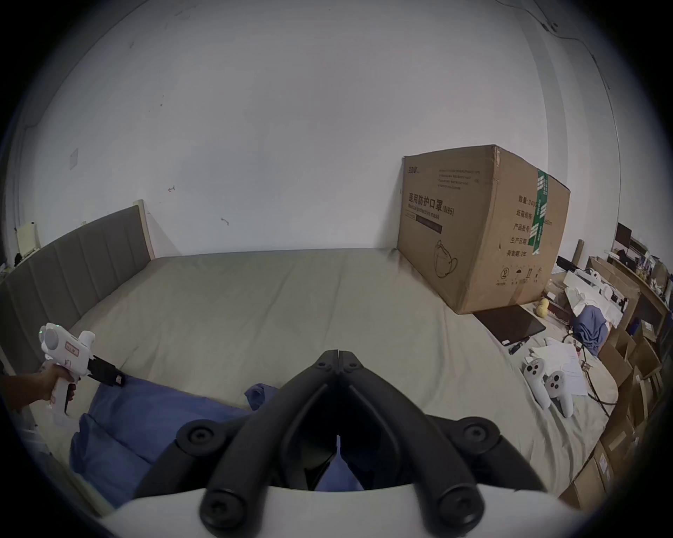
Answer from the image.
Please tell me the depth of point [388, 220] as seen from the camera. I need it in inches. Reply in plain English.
Looks like 40 inches.
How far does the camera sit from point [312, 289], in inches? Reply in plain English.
The camera is 26 inches from point [312, 289].
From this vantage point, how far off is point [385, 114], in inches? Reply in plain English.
Its depth is about 30 inches.
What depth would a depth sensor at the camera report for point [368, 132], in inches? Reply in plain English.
Somewhere near 32 inches.
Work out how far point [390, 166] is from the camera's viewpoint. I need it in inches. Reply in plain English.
Roughly 35 inches from the viewpoint.
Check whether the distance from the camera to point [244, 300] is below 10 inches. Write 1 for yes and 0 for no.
0
